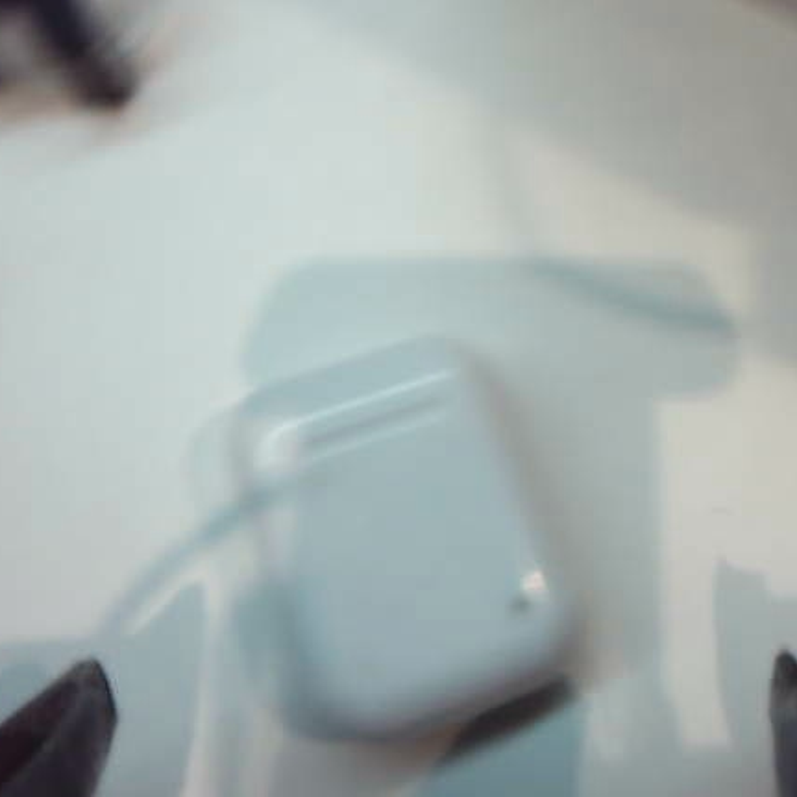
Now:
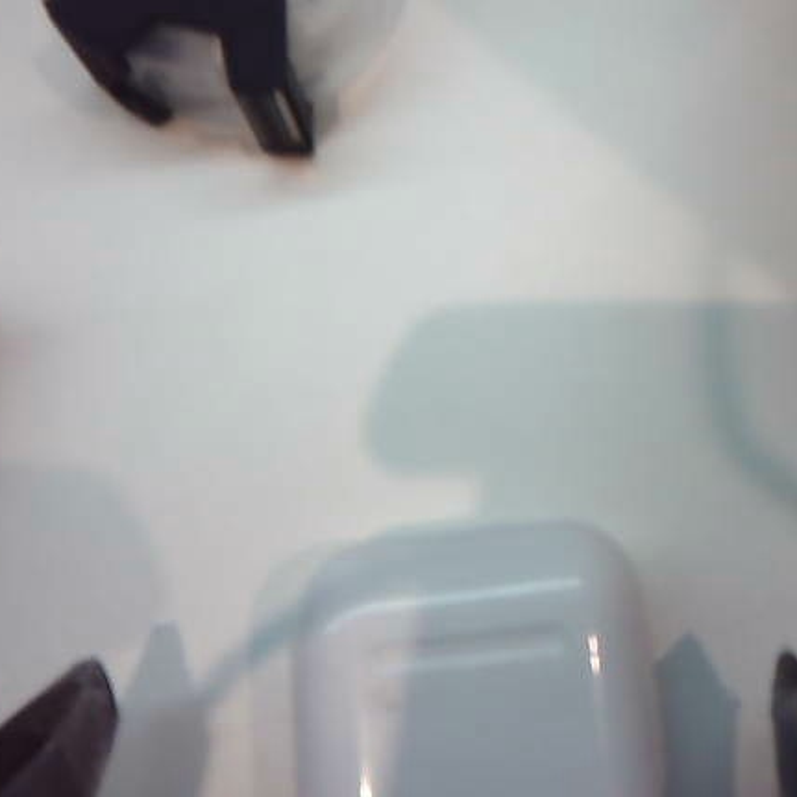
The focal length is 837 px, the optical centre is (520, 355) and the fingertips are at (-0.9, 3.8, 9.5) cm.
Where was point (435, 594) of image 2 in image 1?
[335, 405]
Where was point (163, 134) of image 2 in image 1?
out of view
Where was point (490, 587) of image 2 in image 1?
[378, 389]
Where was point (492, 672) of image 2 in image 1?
[395, 443]
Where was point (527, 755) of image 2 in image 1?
[434, 494]
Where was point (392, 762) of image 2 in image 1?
[334, 523]
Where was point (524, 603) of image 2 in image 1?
[408, 393]
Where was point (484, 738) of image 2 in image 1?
[399, 490]
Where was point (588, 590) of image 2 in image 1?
[455, 375]
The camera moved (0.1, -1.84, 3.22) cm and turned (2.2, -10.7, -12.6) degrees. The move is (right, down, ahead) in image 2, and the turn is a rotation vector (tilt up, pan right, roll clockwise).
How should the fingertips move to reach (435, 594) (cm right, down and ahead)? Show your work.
Same point in image 1: (335, 405)
Lens distortion: small
Without the rotation = (335, 405) rotated by (-2.2, 10.7, 12.6) degrees = (483, 412)
Disparity in y = 412 - 594 = -182 px
Pixels from centre = 412 - 355 = 57 px
Depth = (focal length * move down - pixels from centre * move ahead) / disparity = (837 * (-1.84) - 57 * 3.22) / (-182) = (-1540.08 - 183.54) / (-182) = -1723.62 / (-182) = 9.5 cm
Right of the camera = (x - centre x) * depth / focal length = (435 - 520) * 9.5 / 837 = -1.0 cm
Down from the camera = (y - centre y) * depth / focal length = (594 - 355) * 9.5 / 837 = 2.7 cm
From the fingertips = (right, down, depth) - fingertips = (-1.0, 2.7, 9.5) - (-0.9, 3.8, 9.5) = (-0.1, -1.1, 0.0) cm
If I closed now, would that point be between the fingertips? yes
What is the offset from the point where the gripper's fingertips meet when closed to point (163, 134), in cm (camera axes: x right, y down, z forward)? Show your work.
Same point in image 1: out of view, so can't triangulate
Depth ≈ 13.0 cm
Right of the camera = (x - centre x) * depth / focal length = (163 - 520) * 13.0 / 837 = -5.5 cm
Down from the camera = (y - centre y) * depth / focal length = (134 - 355) * 13.0 / 837 = -3.4 cm
From the fingertips = (right, down, depth) - fingertips = (-5.5, -3.4, 13.0) - (-0.9, 3.8, 9.5) = (-4.6, -7.2, 3.5) cm
If I closed now, would that point be between the fingertips? no
